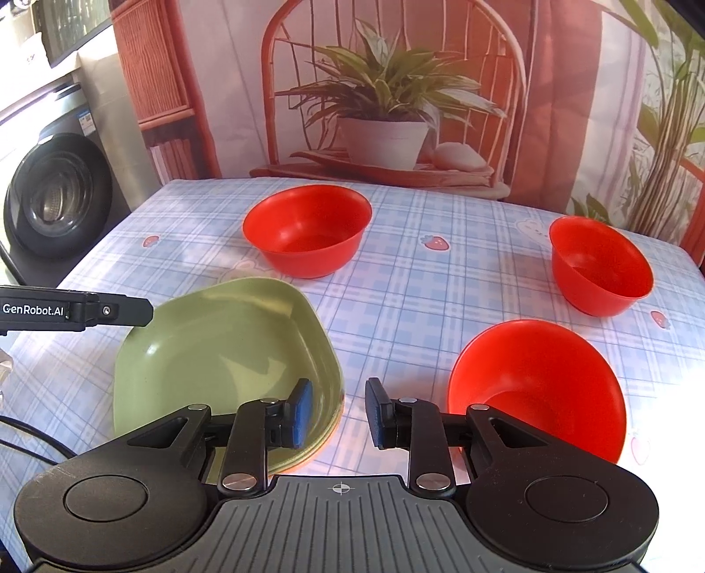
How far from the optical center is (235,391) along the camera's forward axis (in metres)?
0.191

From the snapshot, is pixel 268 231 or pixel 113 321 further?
pixel 268 231

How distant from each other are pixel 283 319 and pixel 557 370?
0.613 feet

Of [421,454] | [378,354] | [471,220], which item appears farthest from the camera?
[471,220]

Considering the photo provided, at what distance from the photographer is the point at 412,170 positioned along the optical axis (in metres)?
0.499

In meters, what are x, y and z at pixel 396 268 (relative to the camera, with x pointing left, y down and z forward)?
(-0.056, -0.037, 0.308)

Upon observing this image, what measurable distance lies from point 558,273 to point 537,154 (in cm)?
30.6

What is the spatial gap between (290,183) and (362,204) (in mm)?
206

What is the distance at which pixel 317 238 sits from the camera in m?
0.340

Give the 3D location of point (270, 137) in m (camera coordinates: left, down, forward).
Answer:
(0.121, -0.305, 0.528)

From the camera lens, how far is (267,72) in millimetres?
427

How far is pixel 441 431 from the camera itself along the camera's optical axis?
7.6 cm

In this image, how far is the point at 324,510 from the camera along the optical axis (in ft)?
0.162

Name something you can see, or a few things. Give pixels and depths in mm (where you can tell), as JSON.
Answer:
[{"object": "printed backdrop", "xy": [397, 88], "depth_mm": 405}, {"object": "washing machine", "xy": [57, 199]}]

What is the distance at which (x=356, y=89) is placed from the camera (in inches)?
16.63

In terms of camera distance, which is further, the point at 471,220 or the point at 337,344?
the point at 471,220

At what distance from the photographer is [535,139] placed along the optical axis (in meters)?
0.400

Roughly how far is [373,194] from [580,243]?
0.866 feet
